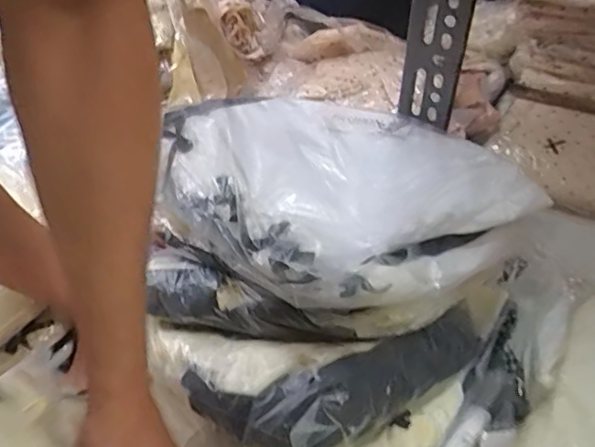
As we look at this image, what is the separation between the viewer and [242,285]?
20.17 inches

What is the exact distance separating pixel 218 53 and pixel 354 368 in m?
0.764

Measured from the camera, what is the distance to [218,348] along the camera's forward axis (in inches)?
19.84

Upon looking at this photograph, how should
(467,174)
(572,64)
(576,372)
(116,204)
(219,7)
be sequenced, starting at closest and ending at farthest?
(116,204) → (576,372) → (467,174) → (572,64) → (219,7)

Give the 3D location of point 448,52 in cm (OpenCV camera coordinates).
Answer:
(14.6, -16.5, 52.8)

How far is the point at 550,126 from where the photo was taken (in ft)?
3.081

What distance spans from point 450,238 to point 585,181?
0.506 meters

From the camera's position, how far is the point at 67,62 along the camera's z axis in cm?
30.4

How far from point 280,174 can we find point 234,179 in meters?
0.043

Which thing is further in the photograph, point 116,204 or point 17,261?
point 17,261

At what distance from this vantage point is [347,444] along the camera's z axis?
42.4cm

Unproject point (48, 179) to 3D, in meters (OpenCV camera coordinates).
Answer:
(-0.155, -0.027, 0.340)

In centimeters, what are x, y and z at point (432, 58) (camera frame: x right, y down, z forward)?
(13.4, -16.4, 54.2)

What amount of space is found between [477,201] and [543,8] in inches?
27.63

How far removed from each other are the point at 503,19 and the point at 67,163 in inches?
44.06

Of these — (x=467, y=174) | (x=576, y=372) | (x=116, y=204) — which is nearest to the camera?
(x=116, y=204)

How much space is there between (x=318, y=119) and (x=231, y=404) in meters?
0.324

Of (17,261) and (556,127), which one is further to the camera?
(556,127)

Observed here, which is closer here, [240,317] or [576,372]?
[576,372]

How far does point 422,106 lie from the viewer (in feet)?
1.902

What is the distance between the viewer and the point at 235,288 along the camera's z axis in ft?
1.685

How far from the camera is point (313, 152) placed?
0.547 m

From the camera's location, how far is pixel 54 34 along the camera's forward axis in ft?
0.980
